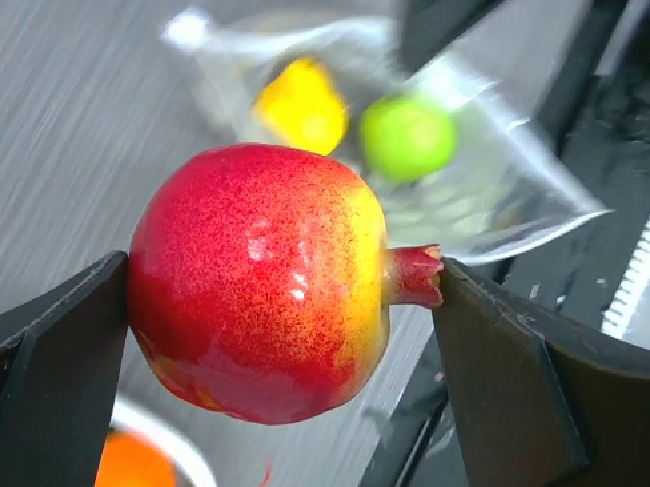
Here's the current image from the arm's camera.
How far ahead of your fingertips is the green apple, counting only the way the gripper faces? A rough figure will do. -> 22 centimeters
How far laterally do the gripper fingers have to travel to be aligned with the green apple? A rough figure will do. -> right 9 centimeters
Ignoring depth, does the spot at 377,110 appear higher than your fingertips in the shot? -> yes
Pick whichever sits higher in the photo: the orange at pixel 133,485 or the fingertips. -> the fingertips
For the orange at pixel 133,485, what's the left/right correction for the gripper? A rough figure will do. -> left 10 centimeters
